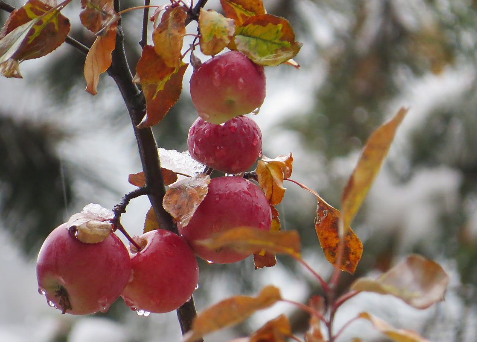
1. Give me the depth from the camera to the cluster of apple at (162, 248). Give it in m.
The depth is 0.458 metres.
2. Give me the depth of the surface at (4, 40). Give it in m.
The depth is 0.453 metres.
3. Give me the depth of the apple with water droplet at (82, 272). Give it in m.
The depth is 0.443 metres.
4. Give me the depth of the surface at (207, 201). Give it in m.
The depth is 0.461 metres.
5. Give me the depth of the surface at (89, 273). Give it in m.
The depth is 0.442 metres.
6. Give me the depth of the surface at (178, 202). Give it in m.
The depth is 0.448 metres.
